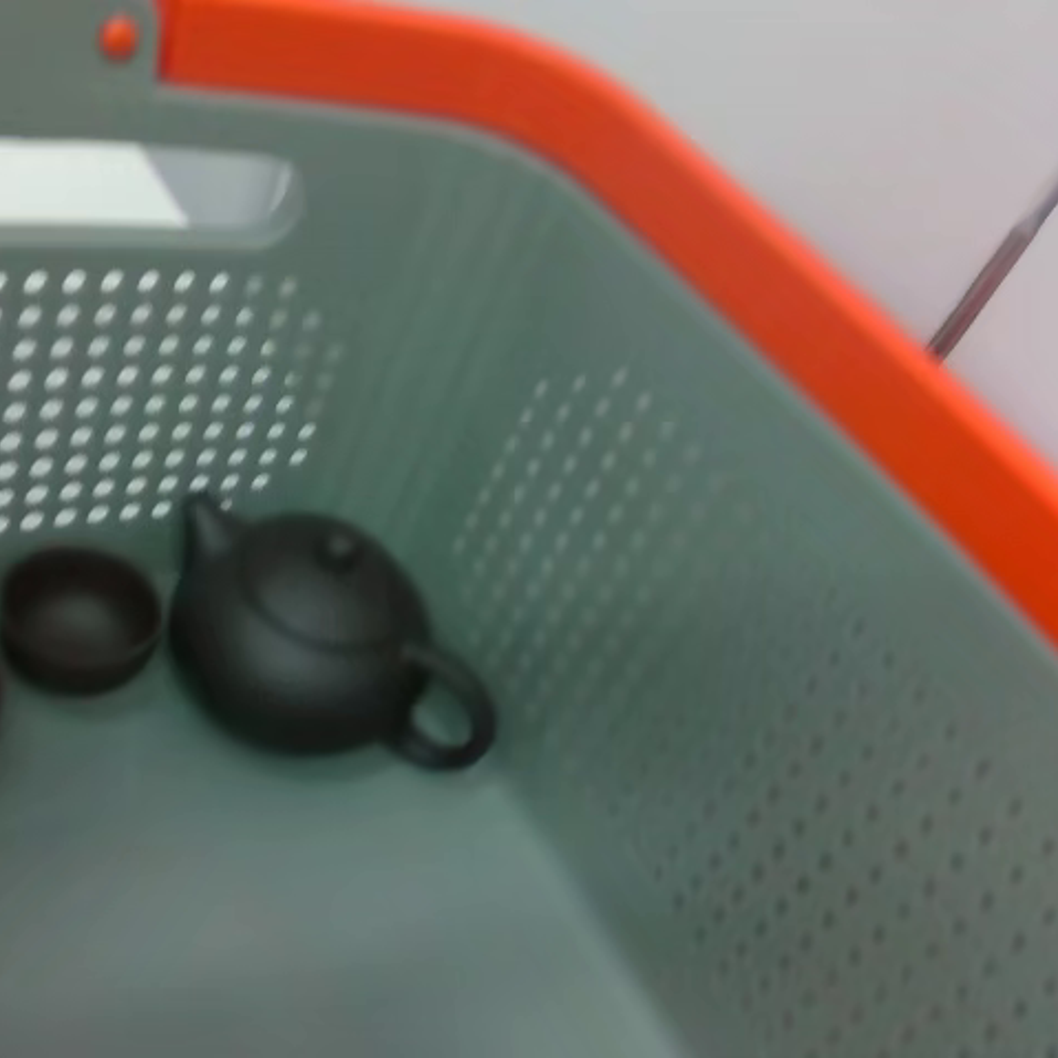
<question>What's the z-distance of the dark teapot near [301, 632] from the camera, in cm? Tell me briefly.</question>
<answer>The depth of the dark teapot near [301, 632] is 40.0 cm.</answer>
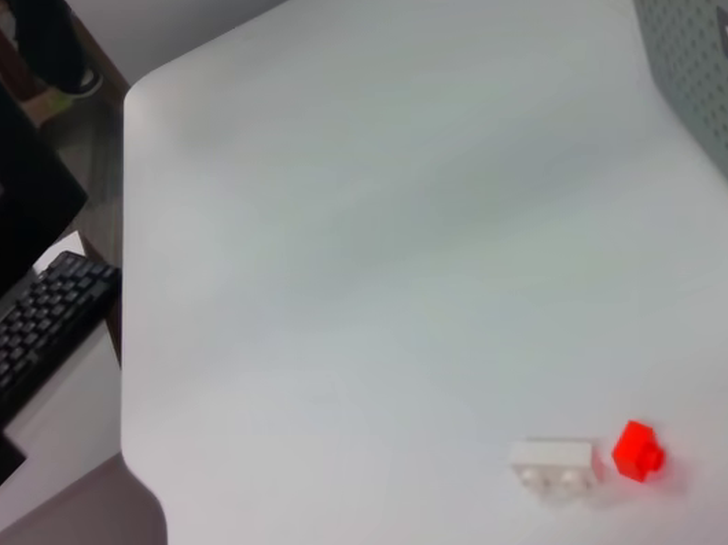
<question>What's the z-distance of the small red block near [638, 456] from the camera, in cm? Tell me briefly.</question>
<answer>The depth of the small red block near [638, 456] is 29.9 cm.</answer>
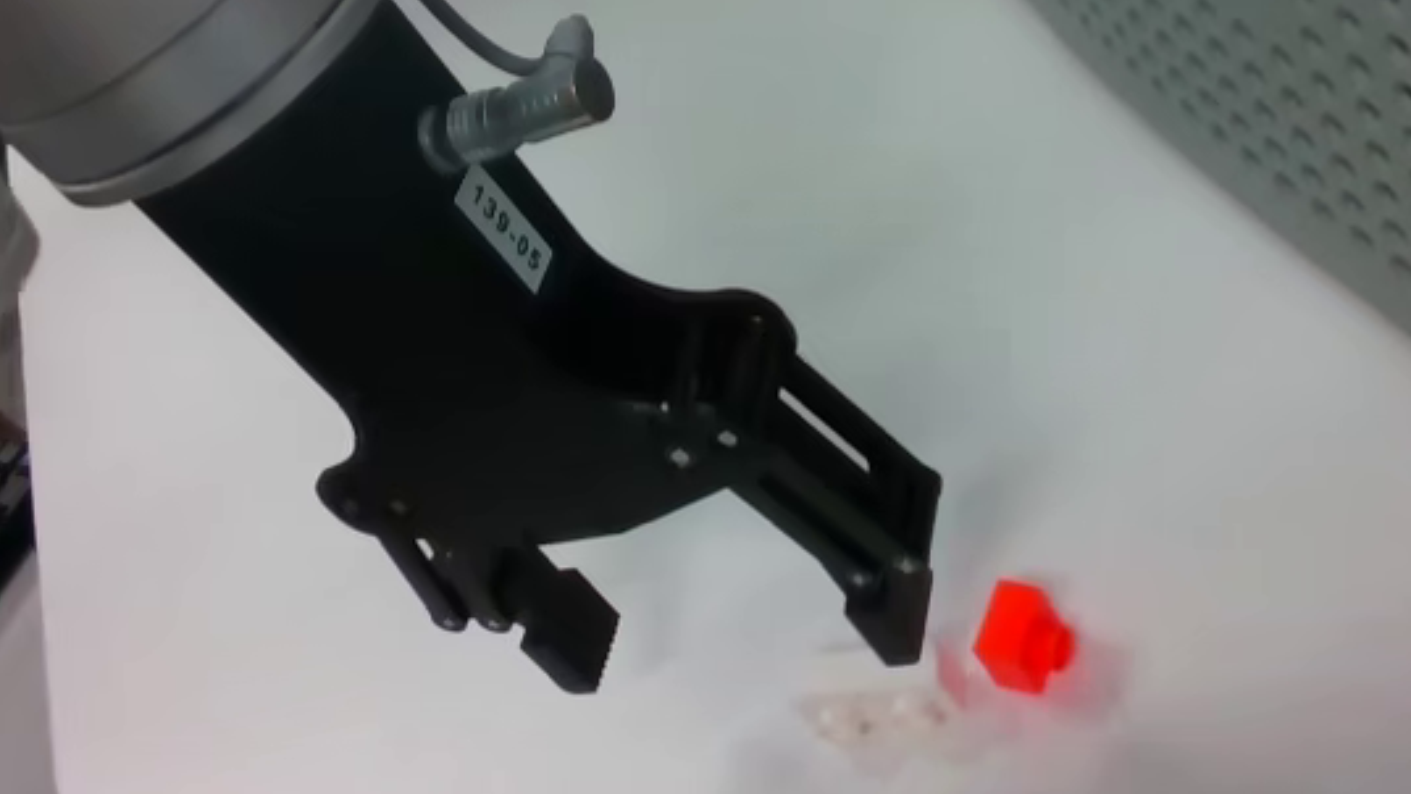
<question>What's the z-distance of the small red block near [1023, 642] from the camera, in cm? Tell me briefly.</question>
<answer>The depth of the small red block near [1023, 642] is 29.9 cm.</answer>
